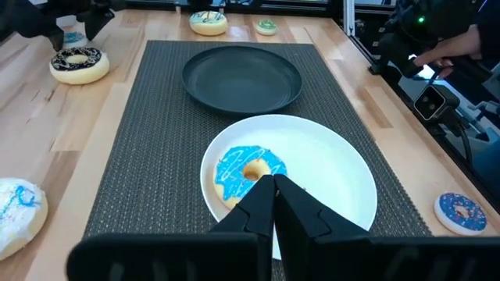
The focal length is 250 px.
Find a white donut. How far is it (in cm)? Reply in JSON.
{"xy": [23, 200], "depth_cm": 22.8}
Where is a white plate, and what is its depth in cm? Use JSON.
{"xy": [326, 168], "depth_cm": 31.6}
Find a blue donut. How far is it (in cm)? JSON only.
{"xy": [455, 204], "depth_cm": 28.5}
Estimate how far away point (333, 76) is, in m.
0.48
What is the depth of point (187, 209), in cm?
26.7
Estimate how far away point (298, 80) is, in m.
0.42
